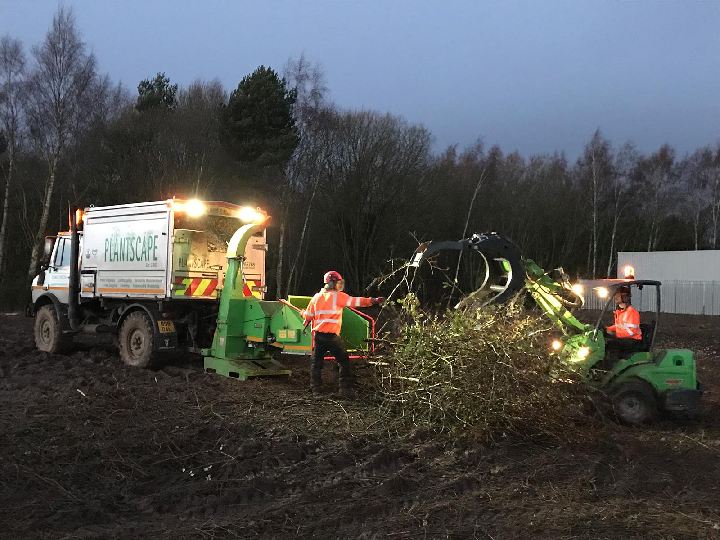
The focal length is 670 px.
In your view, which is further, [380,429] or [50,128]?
[50,128]

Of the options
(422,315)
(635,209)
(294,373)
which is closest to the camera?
(422,315)

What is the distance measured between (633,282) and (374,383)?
332 centimetres

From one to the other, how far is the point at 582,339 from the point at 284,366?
433cm

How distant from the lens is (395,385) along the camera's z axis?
7582mm

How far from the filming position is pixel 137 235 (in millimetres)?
10812

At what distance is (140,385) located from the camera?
8828 mm

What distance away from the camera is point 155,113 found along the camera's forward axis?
1262 inches

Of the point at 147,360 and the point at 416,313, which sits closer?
the point at 416,313

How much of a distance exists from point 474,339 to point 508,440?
3.39ft

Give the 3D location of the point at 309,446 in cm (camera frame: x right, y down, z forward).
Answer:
(-46, 162, 620)

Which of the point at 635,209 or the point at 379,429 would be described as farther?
the point at 635,209

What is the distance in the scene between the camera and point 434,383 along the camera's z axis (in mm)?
6828

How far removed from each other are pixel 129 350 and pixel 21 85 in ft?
69.3

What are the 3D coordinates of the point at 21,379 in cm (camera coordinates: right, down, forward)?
(-474, 153, 942)

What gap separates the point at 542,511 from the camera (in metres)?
4.70

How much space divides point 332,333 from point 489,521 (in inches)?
161

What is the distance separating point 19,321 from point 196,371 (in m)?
12.5

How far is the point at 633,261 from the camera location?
35.5m

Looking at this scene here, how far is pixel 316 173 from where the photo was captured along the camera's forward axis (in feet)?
99.6

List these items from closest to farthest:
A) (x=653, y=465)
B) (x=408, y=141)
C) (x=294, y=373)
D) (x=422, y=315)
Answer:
(x=653, y=465)
(x=422, y=315)
(x=294, y=373)
(x=408, y=141)

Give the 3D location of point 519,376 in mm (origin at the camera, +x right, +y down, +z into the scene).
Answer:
(1555, 1035, 6539)

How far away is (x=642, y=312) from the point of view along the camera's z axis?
2792 cm
